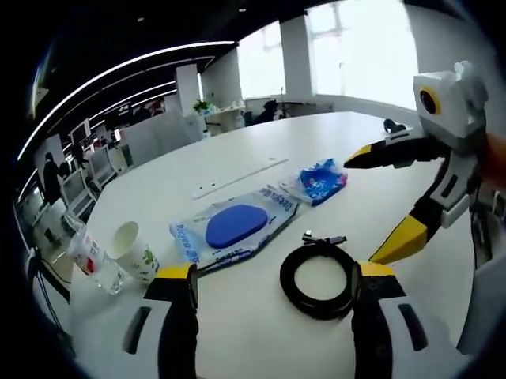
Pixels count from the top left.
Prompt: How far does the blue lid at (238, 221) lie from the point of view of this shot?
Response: Somewhere near 27.3 centimeters.

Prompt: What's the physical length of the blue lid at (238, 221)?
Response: Somewhere around 11.0 centimeters.

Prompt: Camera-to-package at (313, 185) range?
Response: 34.4 centimeters, roughly.

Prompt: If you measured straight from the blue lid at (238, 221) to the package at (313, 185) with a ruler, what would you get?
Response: 17.3 centimeters

